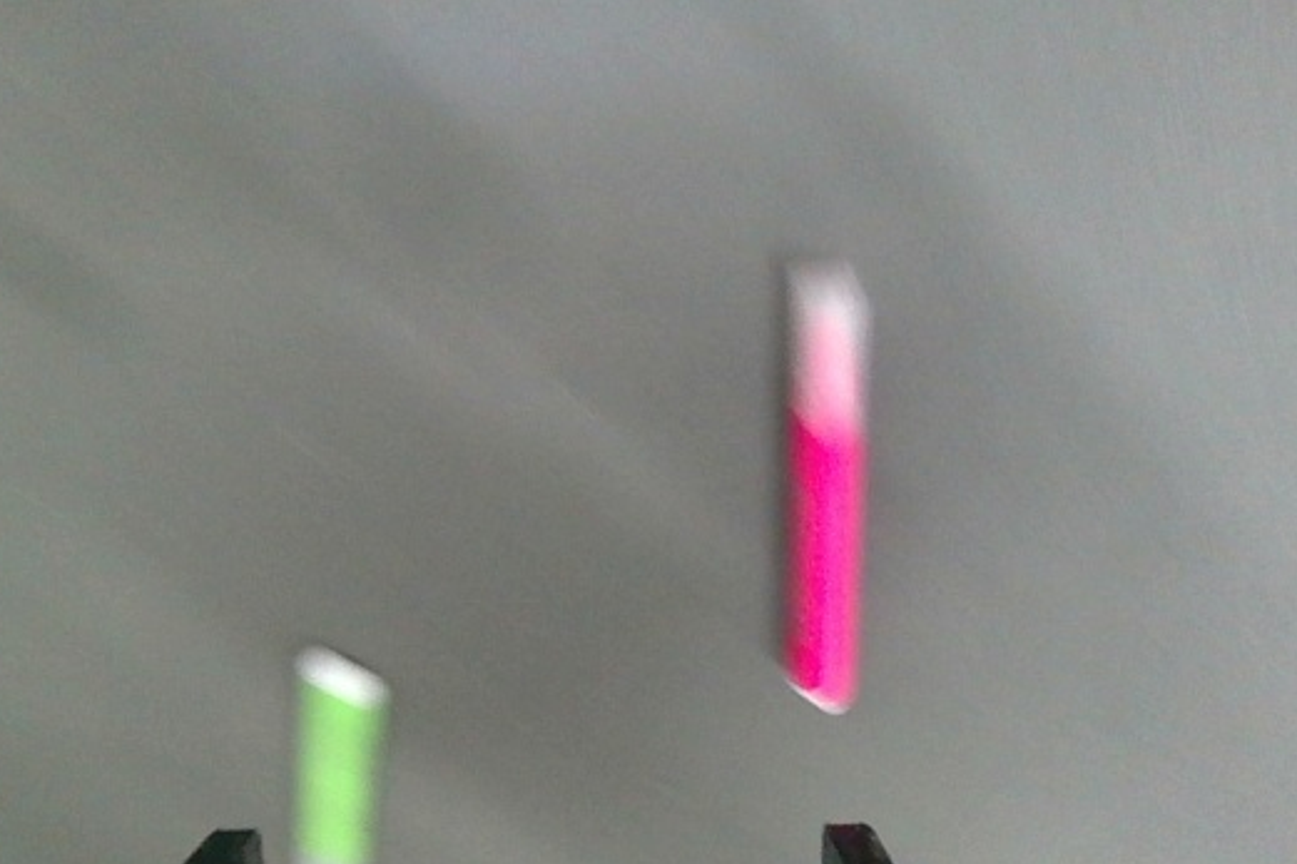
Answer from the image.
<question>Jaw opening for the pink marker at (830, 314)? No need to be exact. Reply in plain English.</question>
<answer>Width-wise, the pink marker at (830, 314) comes in at 2 cm.</answer>
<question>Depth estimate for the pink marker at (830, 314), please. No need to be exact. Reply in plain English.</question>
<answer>The picture puts the pink marker at (830, 314) at a depth of 24 cm.</answer>
